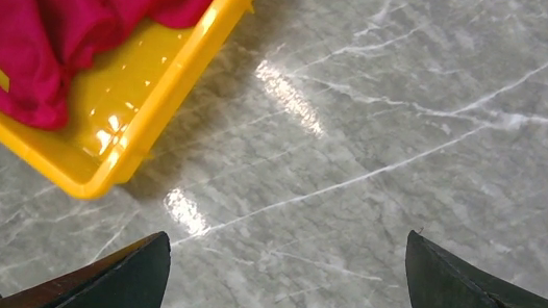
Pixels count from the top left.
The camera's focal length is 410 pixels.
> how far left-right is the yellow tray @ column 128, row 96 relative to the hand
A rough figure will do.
15cm left
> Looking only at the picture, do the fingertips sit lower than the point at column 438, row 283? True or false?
false
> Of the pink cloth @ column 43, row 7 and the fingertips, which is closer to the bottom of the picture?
the fingertips
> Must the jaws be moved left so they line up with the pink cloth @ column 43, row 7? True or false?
true
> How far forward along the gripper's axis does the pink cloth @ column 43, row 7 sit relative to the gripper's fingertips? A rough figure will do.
~24cm
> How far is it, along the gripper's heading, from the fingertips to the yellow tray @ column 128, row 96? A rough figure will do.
~21cm
